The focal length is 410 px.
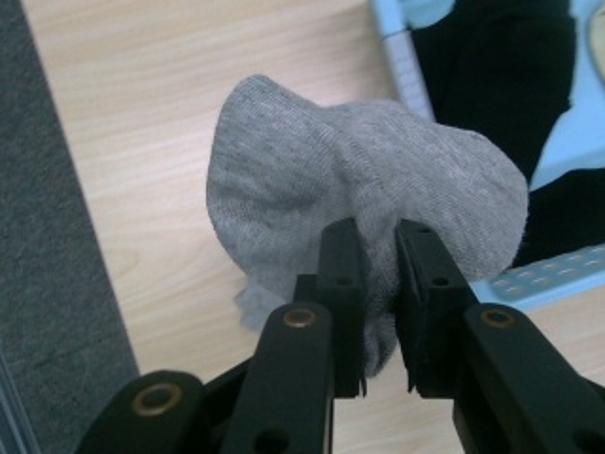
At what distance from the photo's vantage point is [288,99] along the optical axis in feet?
0.360

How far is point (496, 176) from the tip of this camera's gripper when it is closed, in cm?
4.3

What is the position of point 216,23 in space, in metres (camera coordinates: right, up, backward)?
(-0.056, 0.133, -0.273)

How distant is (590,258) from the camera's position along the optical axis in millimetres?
212

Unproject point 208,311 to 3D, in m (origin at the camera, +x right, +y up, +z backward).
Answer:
(-0.063, -0.057, -0.283)

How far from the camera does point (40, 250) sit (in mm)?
981

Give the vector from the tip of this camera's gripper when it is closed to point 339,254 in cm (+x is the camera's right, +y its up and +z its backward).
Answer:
(-1.1, 0.2, 2.4)

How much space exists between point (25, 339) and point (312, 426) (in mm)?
1171

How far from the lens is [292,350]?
6.3cm

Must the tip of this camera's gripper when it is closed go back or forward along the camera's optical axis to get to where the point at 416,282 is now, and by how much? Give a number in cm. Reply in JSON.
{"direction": "back", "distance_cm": 3.0}

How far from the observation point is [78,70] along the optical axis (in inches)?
10.98

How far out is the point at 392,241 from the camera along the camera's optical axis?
0.323 feet

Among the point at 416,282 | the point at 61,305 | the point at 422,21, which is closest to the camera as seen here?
the point at 416,282

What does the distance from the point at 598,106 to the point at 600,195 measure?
6.2 cm

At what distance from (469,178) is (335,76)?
7.30 inches

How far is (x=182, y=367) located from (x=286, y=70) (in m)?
0.211

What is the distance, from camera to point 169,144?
0.915 feet

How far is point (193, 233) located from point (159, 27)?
136mm

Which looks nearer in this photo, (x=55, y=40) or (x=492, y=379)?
(x=492, y=379)

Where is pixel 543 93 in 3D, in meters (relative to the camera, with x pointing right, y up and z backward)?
(0.157, 0.087, -0.254)

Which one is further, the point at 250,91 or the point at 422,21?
the point at 422,21

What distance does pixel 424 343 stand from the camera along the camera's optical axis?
0.078 meters

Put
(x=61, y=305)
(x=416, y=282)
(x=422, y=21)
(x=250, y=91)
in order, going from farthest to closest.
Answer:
(x=61, y=305) → (x=422, y=21) → (x=250, y=91) → (x=416, y=282)

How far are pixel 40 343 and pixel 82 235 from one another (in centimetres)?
27.4

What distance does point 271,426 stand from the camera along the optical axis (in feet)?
0.164

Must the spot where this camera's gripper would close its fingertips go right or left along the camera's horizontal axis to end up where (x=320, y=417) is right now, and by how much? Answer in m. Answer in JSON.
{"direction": "left", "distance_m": 0.017}

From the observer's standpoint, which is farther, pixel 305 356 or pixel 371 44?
pixel 371 44
